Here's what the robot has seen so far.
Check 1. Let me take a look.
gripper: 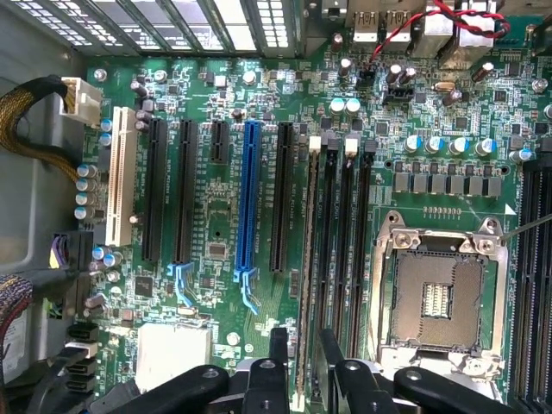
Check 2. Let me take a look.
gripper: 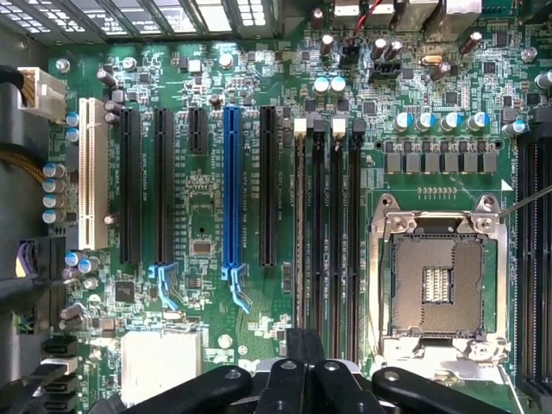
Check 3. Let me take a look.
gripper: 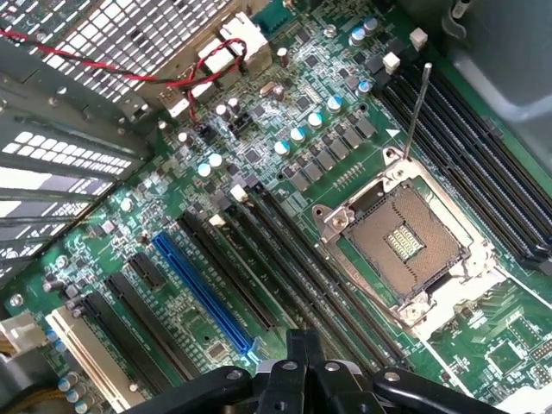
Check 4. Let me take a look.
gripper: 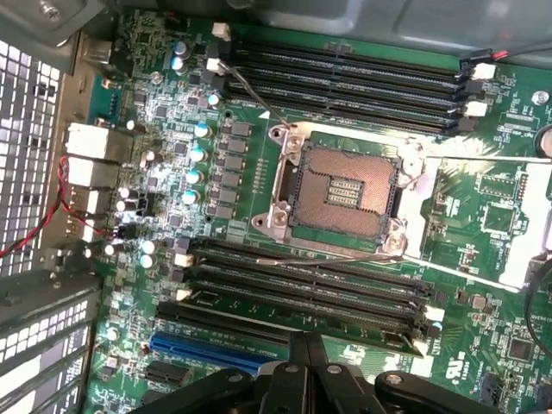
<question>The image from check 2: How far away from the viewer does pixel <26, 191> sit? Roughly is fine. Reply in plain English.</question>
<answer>The camera's distance to pixel <26, 191> comes out to 8 in.</answer>
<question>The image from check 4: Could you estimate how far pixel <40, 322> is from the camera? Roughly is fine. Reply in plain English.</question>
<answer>The depth of pixel <40, 322> is 7 in.</answer>
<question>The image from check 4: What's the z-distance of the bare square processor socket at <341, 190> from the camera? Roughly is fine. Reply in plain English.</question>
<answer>The camera depth at the bare square processor socket at <341, 190> is 8 in.</answer>
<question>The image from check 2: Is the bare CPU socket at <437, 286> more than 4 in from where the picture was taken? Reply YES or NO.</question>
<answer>YES</answer>
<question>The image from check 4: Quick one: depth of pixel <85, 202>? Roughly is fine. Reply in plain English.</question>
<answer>Pixel <85, 202> sits 8 in from the camera.</answer>
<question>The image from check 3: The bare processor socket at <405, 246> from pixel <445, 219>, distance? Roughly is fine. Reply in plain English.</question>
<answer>The estimated distance from pixel <445, 219> to the bare processor socket at <405, 246> is 1 in.</answer>
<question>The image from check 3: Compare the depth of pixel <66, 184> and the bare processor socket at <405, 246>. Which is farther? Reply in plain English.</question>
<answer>Looking at pixel <66, 184> and the bare processor socket at <405, 246>, the one further back is the bare processor socket at <405, 246>.</answer>
